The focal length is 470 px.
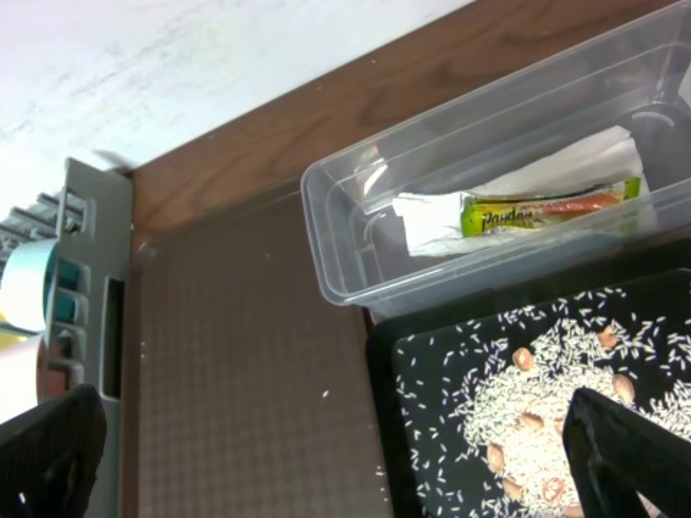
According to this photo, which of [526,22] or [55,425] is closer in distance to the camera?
[55,425]

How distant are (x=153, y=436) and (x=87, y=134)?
0.389 metres

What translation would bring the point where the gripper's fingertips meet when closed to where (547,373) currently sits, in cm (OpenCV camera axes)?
(16.1, 5.4, 27.3)

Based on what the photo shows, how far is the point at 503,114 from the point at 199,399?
1.331ft

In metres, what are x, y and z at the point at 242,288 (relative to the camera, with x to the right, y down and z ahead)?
(-0.114, 0.033, 0.513)

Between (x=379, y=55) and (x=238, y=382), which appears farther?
(x=379, y=55)

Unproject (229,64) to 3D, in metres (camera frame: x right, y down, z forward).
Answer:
(-0.135, -0.227, 0.537)

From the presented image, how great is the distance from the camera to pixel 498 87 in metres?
0.371

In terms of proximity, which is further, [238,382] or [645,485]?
[238,382]

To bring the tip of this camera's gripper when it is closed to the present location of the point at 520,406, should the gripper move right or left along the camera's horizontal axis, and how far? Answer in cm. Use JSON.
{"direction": "right", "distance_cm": 13.9}

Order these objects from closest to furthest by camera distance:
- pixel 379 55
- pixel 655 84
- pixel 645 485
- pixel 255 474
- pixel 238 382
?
pixel 645 485
pixel 655 84
pixel 255 474
pixel 238 382
pixel 379 55

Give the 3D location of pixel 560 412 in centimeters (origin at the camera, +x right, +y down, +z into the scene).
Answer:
(16.1, 11.5, 35.4)

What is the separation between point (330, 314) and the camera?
45.9cm

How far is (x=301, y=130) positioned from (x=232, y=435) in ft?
1.148

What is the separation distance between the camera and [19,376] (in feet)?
1.452

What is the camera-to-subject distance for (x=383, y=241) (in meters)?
0.458

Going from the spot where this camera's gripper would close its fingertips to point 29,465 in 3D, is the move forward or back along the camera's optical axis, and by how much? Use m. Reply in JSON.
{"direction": "back", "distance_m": 0.023}

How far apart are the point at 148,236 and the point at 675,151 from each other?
1.879 ft

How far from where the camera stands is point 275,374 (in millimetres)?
462

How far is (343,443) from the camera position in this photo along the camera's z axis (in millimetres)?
412

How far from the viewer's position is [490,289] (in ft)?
1.303

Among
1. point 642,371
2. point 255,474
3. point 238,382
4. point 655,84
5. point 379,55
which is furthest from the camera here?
point 379,55

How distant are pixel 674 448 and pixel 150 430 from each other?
0.527 m

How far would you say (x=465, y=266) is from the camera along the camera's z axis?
0.333 meters

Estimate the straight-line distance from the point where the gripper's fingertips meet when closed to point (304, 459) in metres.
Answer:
0.361

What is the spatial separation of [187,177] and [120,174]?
0.131 metres

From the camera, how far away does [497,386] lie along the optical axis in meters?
0.379
